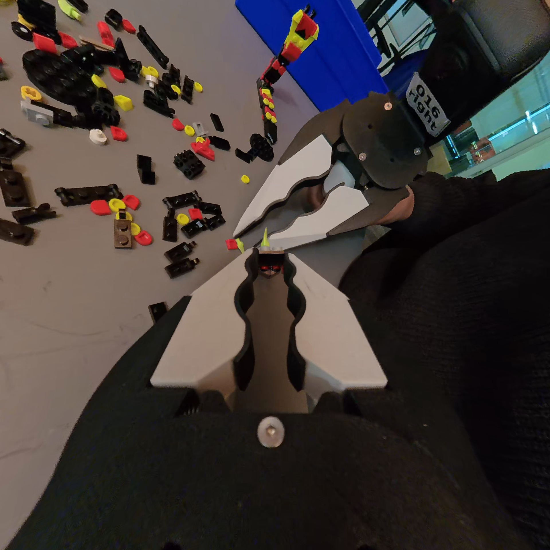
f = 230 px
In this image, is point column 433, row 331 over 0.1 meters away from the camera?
yes
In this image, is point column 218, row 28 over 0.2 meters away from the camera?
yes
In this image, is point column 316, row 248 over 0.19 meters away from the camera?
yes
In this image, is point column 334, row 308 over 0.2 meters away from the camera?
no
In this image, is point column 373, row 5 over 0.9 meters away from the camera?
yes
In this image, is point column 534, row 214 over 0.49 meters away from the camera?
no
